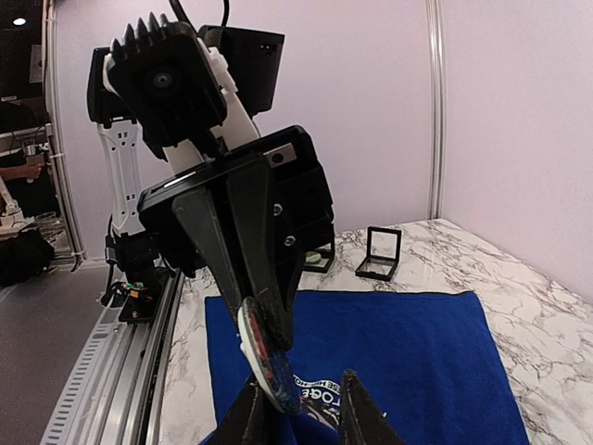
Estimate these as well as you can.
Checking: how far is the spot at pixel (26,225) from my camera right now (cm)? 97.5 centimetres
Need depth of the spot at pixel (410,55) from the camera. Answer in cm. 74.5 centimetres
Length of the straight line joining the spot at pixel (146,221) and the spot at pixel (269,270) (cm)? 7.8 centimetres
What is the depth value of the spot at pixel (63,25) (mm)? 533 millimetres
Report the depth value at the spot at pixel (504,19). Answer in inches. 19.7 inches
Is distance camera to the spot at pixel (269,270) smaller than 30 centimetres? yes
